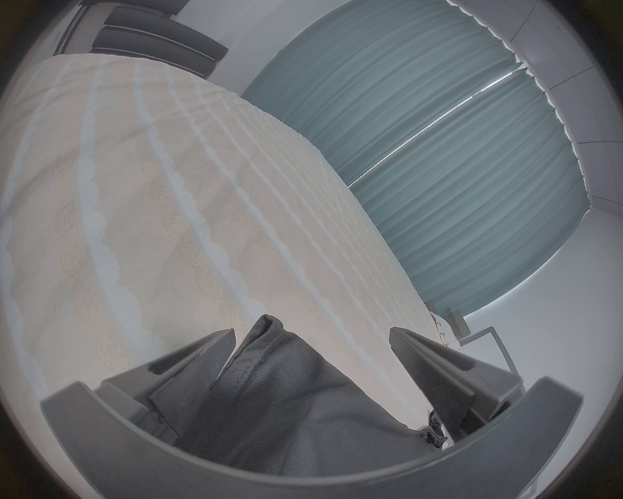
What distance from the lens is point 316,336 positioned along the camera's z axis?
0.169 metres

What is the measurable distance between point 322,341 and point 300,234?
154mm

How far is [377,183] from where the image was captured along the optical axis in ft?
4.132

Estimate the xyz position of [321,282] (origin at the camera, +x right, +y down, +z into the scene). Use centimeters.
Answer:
(1.6, 4.4, 23.1)

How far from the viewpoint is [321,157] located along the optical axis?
3.102 ft

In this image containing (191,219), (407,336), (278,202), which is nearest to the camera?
(407,336)

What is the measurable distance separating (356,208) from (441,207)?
0.886 metres

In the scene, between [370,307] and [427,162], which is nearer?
[370,307]

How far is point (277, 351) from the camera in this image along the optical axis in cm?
12.0

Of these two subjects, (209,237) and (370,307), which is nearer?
(209,237)

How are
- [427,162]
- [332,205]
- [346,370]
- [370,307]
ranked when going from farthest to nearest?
1. [427,162]
2. [332,205]
3. [370,307]
4. [346,370]

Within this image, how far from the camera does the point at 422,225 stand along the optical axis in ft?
4.017

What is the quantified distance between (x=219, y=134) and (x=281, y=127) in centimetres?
50.0

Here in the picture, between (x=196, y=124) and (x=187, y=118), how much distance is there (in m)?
0.020

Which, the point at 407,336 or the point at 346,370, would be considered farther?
the point at 346,370

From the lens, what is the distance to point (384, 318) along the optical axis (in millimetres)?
340

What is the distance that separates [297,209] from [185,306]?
0.237m

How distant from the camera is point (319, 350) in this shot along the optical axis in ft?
0.525

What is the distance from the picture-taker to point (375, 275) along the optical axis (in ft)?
1.491

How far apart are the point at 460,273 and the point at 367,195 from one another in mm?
1112

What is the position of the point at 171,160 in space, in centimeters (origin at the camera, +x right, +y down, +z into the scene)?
(-14.6, -9.4, 13.4)

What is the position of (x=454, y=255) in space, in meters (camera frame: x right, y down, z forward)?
(1.251, 0.046, 1.186)

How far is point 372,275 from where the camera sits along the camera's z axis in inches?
16.94
